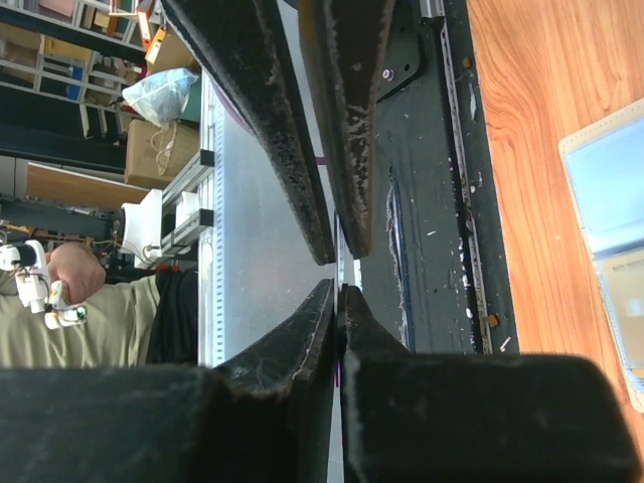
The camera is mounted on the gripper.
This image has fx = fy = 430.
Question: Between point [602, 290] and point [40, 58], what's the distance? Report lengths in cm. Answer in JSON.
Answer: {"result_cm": 534}

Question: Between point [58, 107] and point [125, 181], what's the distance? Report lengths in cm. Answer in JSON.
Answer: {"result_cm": 114}

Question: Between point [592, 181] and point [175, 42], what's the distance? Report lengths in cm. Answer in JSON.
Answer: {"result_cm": 317}

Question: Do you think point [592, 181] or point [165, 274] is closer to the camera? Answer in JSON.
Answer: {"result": "point [592, 181]"}

